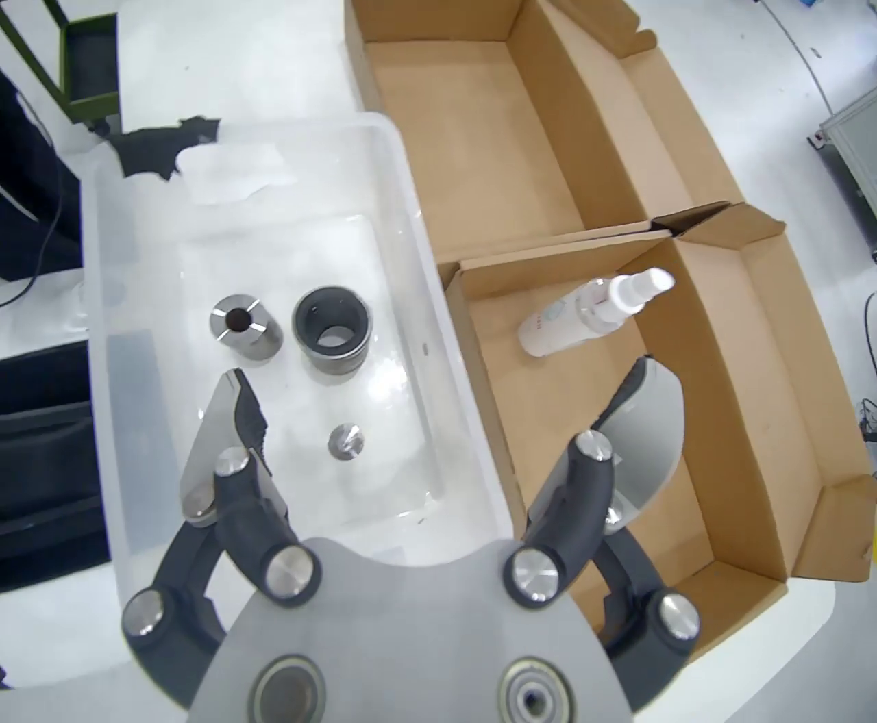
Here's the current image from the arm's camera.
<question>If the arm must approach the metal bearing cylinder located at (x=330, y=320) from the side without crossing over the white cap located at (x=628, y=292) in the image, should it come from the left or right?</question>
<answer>left</answer>
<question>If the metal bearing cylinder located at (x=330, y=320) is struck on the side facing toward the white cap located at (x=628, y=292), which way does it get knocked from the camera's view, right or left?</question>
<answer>left</answer>
